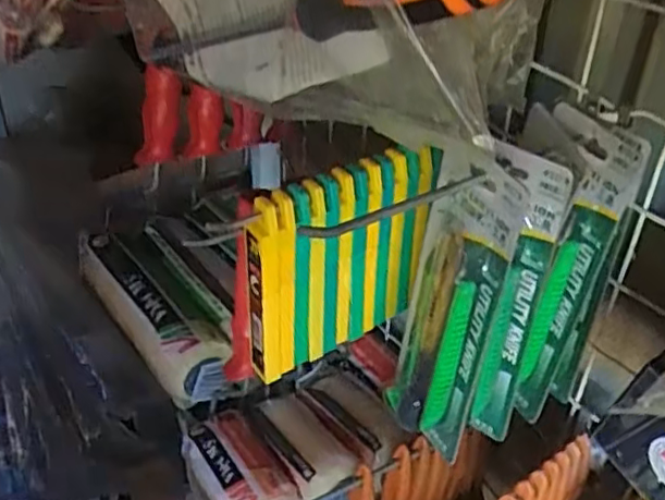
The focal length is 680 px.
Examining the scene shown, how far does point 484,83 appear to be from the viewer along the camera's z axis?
0.39 m

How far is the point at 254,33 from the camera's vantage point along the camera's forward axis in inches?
15.05

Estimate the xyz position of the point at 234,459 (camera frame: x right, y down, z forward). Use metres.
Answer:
(-0.077, 0.165, 0.534)

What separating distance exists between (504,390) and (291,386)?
25.4cm

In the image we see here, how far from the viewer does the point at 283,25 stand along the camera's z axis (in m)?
0.35

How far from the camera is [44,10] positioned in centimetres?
54.7

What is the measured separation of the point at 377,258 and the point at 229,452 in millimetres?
207

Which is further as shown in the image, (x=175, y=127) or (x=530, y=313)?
(x=175, y=127)

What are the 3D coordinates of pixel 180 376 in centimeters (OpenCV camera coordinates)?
(-12.2, 10.1, 54.5)

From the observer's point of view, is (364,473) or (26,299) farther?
(26,299)

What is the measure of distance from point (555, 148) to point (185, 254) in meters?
0.39

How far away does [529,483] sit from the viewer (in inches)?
16.06

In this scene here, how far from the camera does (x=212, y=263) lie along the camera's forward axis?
0.67 m

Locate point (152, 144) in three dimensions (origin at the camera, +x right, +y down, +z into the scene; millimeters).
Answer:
(-149, -87, 567)

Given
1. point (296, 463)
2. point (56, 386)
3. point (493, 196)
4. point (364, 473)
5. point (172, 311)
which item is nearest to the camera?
point (493, 196)

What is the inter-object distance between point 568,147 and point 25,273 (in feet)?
1.76

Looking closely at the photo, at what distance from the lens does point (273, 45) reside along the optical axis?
1.208 ft

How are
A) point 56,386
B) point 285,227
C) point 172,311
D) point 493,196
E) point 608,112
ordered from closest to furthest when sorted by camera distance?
point 493,196
point 608,112
point 285,227
point 172,311
point 56,386

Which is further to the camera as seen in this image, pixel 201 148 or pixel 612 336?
pixel 201 148

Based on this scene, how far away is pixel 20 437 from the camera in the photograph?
2.162 feet

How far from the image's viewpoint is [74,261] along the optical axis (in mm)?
678

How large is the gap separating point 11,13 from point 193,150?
0.18 m

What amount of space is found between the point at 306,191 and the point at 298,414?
25.3 cm
